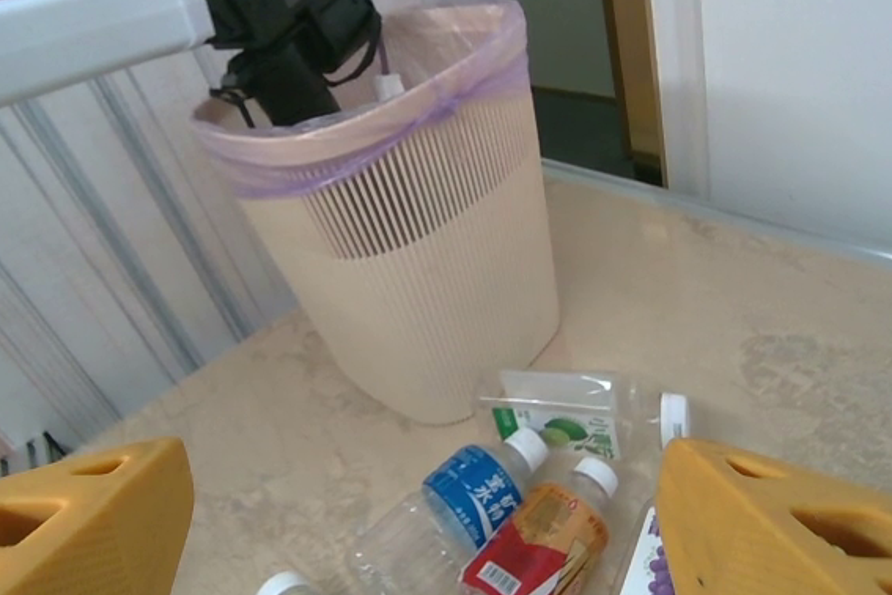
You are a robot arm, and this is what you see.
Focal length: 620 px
The label at (537, 561): lateral and vertical shift needed to align the TCP? I need it in centimetres.
Answer:
Right 6.8 cm, down 26.4 cm.
How far must I push the gripper forward so the fingertips line up with the label at (537, 561)? I need it in centimetres.
Answer:
Approximately 17.7 cm.
